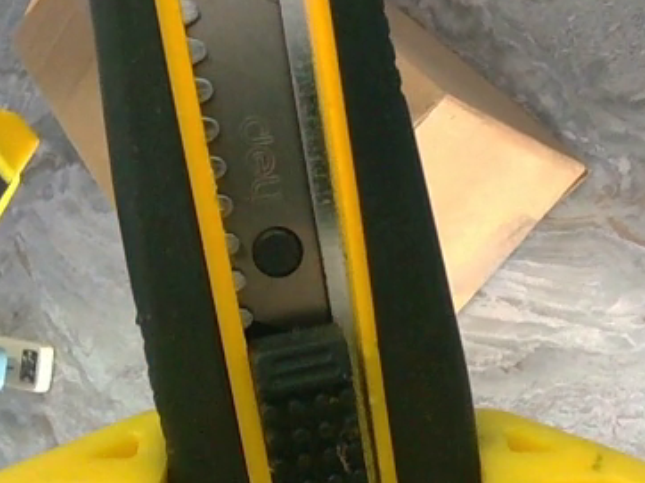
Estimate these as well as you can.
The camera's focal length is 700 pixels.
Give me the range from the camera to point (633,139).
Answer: 0.339m.
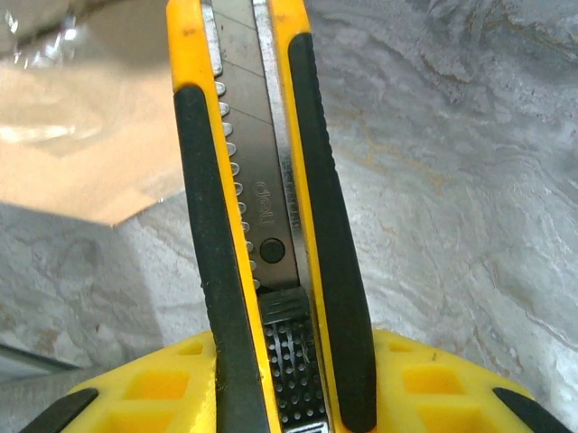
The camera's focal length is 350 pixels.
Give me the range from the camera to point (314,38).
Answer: 0.271m.
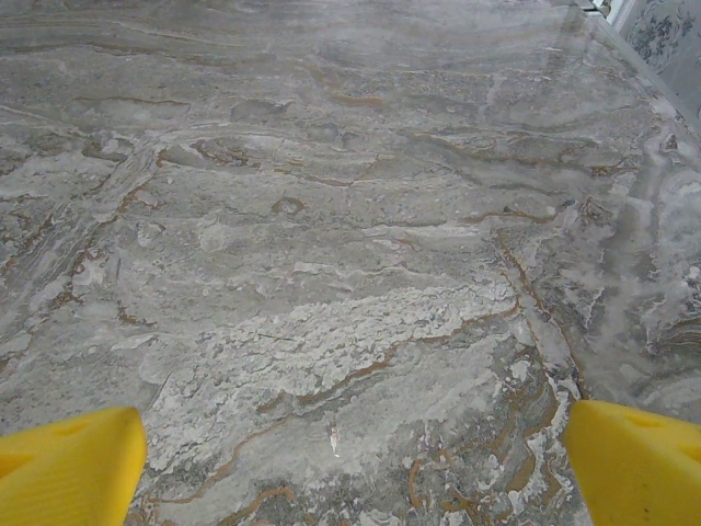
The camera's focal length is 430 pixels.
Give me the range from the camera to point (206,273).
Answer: 0.177m.
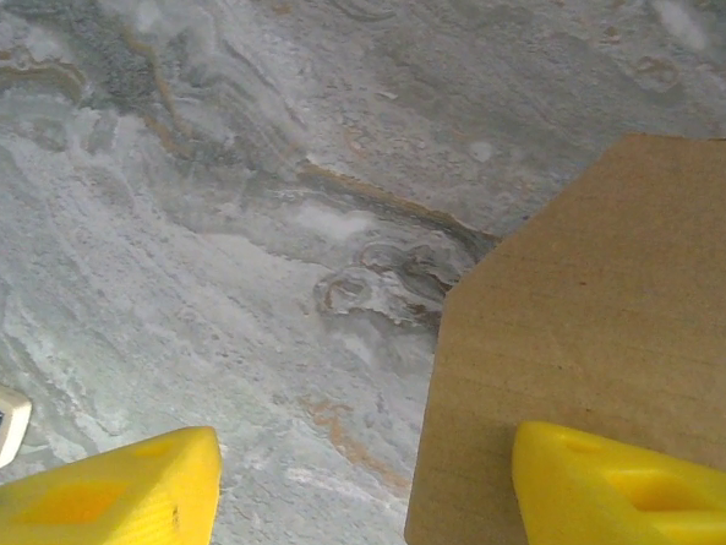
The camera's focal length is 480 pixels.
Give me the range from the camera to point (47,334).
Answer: 0.243m.
